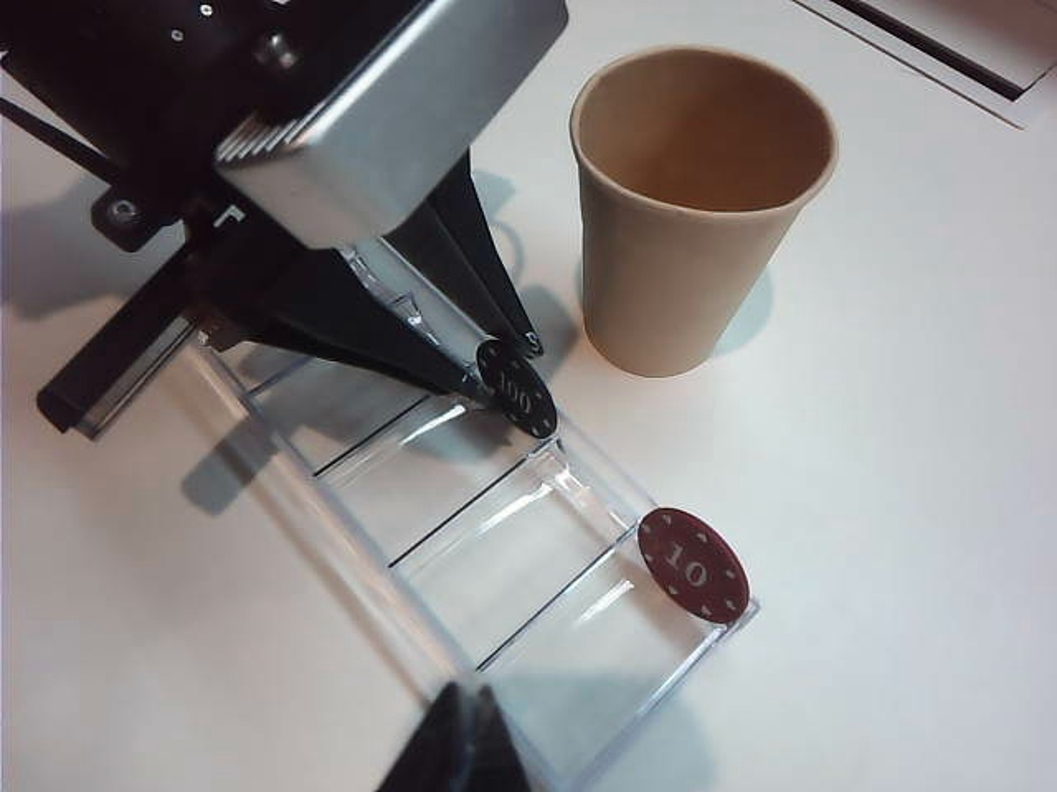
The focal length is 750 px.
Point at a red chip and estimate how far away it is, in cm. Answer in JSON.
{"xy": [691, 561], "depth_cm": 21.8}
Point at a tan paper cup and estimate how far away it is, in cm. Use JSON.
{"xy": [702, 147], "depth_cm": 25.7}
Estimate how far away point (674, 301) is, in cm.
23.5
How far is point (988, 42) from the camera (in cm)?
39.8
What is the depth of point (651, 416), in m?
0.272
